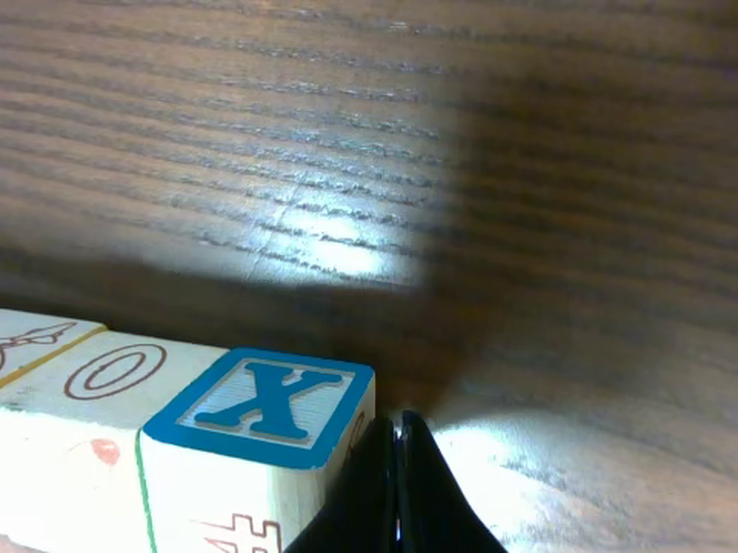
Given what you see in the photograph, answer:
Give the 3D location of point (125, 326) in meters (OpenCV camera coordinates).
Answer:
(-0.054, 0.011, 0.112)

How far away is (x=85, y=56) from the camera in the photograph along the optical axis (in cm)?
9.3

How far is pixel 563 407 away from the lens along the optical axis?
0.301 ft

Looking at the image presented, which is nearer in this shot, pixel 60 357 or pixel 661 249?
pixel 661 249

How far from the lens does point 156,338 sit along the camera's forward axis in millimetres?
106

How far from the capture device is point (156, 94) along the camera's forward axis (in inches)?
3.61

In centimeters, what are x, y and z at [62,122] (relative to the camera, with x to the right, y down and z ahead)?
(-6.0, -3.0, 9.9)

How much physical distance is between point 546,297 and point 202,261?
6.6cm

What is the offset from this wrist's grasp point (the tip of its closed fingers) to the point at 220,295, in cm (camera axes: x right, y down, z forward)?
(-3.3, -3.1, 0.8)

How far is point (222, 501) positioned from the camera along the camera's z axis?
7.8 cm

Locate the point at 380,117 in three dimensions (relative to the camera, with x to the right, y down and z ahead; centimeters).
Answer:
(0.2, -2.6, 8.3)

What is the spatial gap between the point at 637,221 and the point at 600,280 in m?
0.01

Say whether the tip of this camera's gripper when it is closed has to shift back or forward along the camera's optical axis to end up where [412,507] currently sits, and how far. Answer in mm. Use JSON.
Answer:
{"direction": "back", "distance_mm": 33}

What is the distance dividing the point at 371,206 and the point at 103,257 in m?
0.06

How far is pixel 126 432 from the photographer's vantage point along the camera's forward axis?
0.263ft

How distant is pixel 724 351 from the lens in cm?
8.1

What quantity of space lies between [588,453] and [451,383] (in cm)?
2.9

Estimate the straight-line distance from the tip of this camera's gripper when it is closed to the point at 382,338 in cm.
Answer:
2.3

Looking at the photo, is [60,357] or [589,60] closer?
[589,60]

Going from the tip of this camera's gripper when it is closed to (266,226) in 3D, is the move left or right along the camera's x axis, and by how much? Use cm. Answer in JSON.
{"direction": "left", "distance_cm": 2.2}

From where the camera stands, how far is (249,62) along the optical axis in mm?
85

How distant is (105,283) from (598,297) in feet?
0.33

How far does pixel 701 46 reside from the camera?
6.8 centimetres

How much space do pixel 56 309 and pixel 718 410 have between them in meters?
0.14
